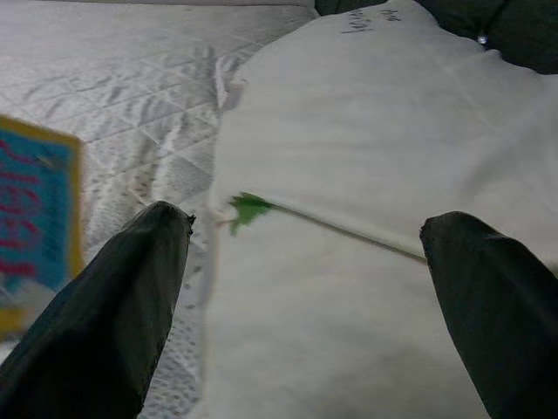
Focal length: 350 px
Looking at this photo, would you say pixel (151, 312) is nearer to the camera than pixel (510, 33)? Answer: yes
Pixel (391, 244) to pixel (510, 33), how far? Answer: roughly 0.312 m
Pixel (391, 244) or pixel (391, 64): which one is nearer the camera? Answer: It's pixel (391, 244).
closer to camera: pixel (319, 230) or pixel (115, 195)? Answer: That would be pixel (319, 230).
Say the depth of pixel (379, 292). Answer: About 0.166 m from the camera.
